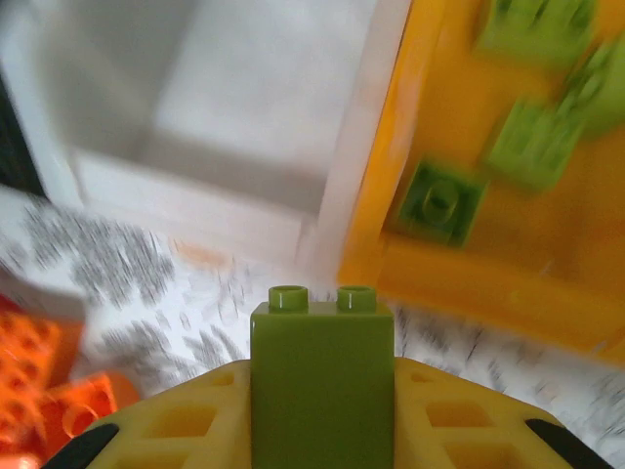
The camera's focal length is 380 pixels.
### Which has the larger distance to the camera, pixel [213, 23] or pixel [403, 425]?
pixel [213, 23]

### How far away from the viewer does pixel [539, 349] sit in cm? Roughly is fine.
17

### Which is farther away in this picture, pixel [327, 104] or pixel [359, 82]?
pixel [327, 104]

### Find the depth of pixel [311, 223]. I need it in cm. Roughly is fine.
14

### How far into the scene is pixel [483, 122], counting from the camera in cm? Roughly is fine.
19

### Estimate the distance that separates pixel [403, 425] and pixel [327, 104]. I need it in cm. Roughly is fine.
16

